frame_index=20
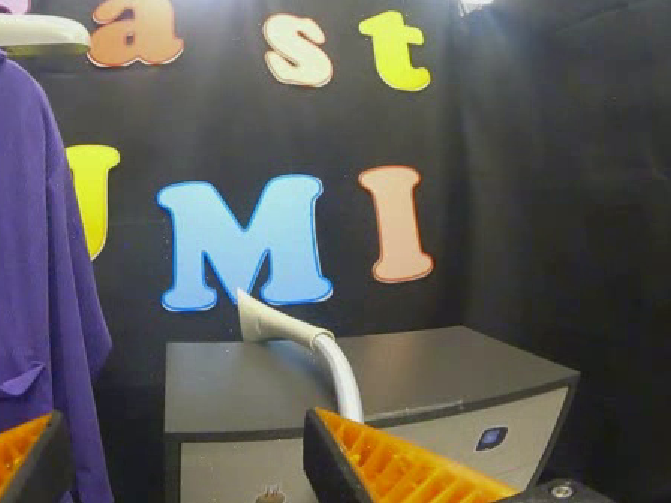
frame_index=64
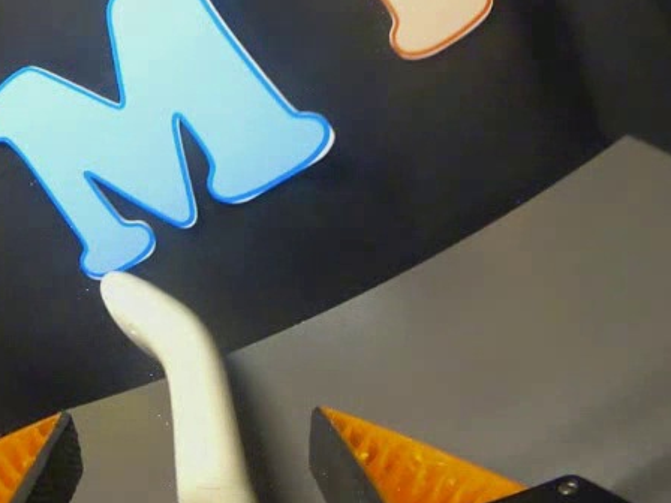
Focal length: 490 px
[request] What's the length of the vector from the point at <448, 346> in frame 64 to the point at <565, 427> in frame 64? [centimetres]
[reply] roughly 9.5 cm
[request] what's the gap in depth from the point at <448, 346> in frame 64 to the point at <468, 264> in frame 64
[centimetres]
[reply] roughly 4.7 cm
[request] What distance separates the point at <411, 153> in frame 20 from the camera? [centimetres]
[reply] roughly 118.6 cm
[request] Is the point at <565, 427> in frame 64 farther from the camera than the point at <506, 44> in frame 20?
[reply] no
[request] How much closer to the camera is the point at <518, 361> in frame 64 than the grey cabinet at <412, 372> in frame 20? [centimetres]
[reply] 37.4 cm
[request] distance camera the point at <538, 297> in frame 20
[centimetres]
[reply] roughly 106.7 cm
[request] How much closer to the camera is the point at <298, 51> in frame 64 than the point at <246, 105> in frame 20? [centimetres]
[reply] 55.8 cm
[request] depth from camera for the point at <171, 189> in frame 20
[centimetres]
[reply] roughly 99.0 cm
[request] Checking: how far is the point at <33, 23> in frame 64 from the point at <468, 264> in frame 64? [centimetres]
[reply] roughly 54.5 cm
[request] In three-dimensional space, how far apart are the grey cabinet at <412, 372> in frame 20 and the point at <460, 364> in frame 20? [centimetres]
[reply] roughly 7.4 cm
